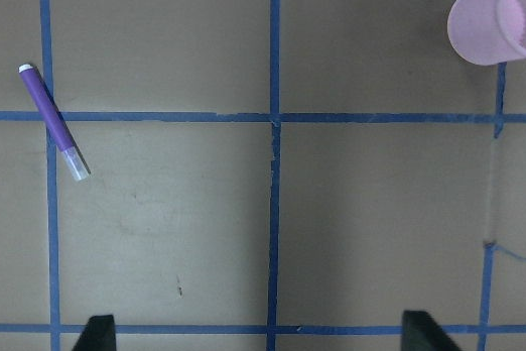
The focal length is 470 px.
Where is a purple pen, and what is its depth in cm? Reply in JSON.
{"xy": [29, 75], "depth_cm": 48.9}
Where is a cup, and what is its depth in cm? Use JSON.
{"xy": [493, 21], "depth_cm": 41.2}
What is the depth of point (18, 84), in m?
0.498
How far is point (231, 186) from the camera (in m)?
0.513
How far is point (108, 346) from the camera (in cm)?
13.5
